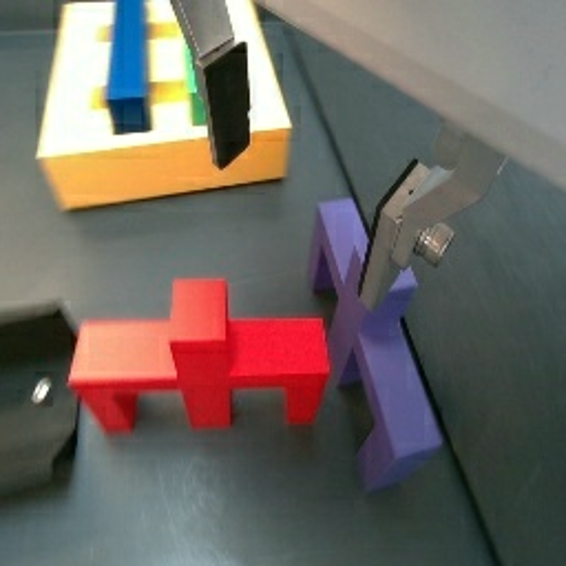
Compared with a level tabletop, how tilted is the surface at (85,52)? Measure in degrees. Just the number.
0

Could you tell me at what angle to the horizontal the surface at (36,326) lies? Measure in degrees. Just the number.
87

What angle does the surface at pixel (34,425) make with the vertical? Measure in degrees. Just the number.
89

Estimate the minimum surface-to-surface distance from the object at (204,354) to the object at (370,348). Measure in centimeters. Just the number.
2.1

